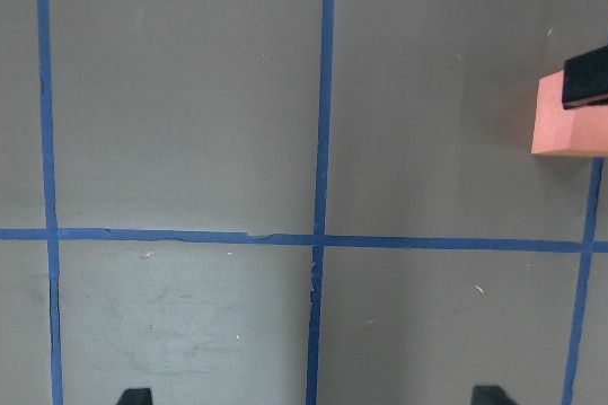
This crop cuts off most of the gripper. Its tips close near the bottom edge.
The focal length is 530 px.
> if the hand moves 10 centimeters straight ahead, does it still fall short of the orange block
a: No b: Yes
b
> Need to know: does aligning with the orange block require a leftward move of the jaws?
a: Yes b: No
b
